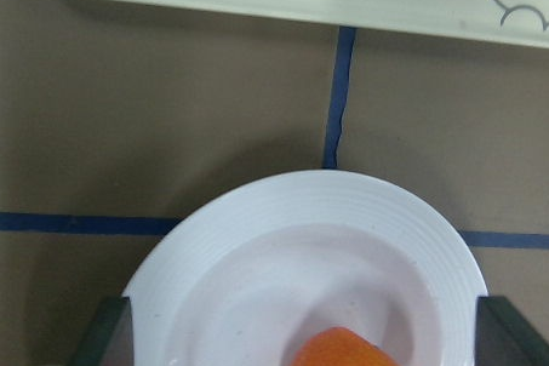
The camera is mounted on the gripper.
Query: Tell me which way, left or right, the TCP should go for the orange at 337,365.
Result: right
Query: Estimate how much forward motion is left before the fingertips draw level with the white round plate at 293,256. Report lengths in centimeters.
Result: 16
Query: how far do the fingers have to go forward to get to the orange at 337,365
Report lengths in centimeters.
Result: 14
